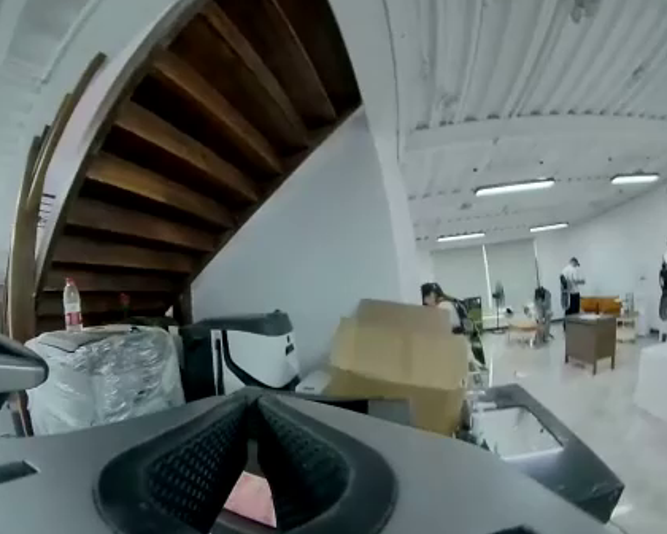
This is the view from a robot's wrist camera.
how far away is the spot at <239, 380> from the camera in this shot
1.2 meters.

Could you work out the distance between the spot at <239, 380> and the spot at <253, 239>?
The distance is about 1.0 meters.

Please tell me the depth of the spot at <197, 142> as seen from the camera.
Roughly 1.1 meters.

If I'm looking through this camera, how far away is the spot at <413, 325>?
1.4 meters, roughly.

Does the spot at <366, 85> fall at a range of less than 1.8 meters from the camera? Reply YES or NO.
YES

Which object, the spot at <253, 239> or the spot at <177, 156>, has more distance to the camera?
The spot at <253, 239> lies farther out.

